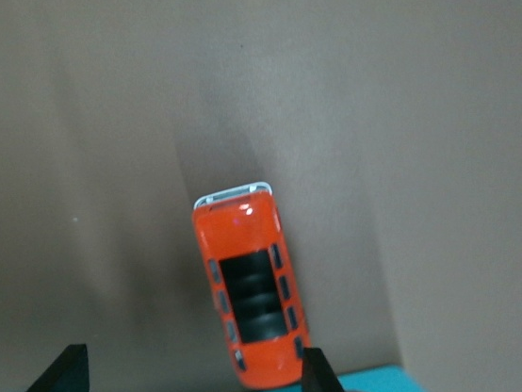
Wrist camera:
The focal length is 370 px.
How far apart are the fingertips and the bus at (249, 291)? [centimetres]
5.0

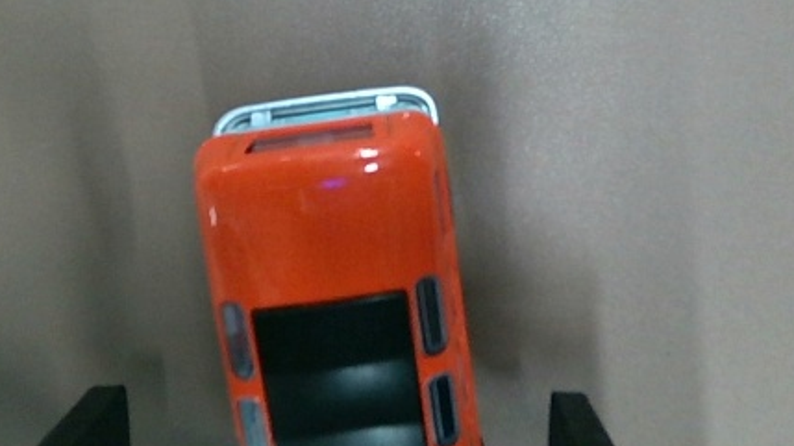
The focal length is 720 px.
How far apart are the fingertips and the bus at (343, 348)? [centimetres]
4.2

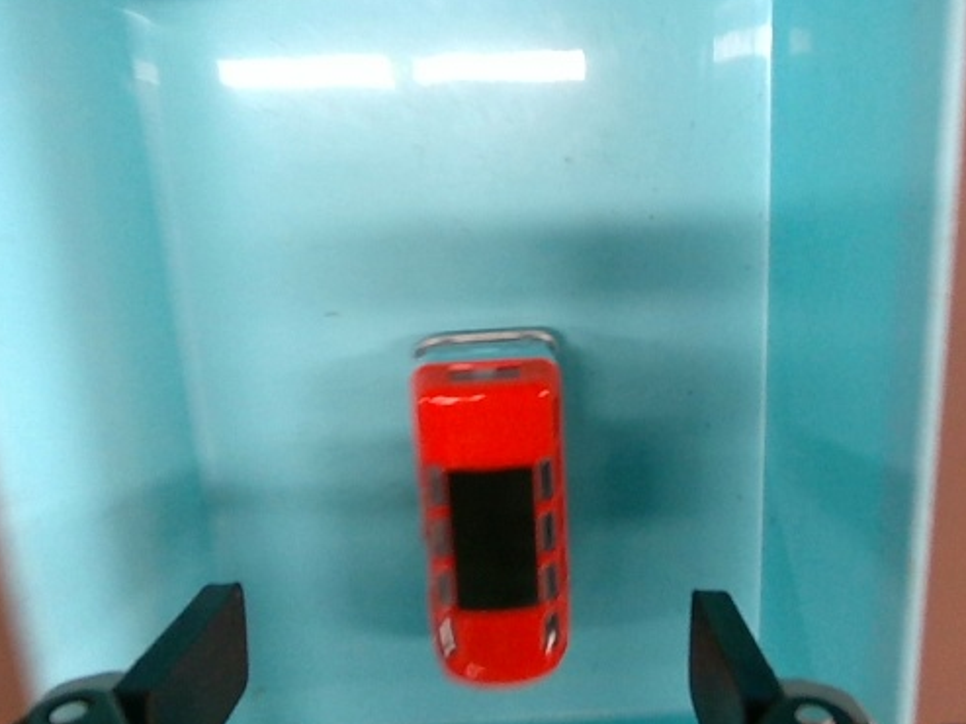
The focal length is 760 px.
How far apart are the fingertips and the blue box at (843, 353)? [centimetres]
14.0

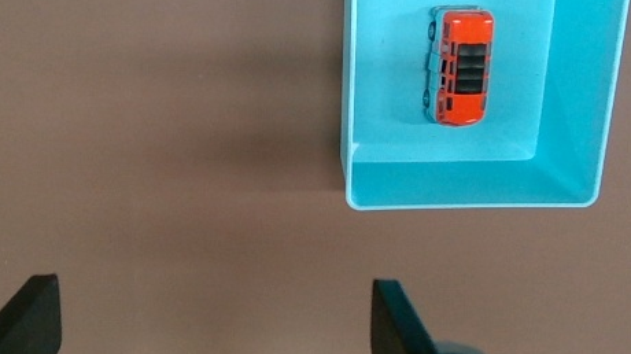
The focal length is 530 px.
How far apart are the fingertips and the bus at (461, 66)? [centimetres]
41.9

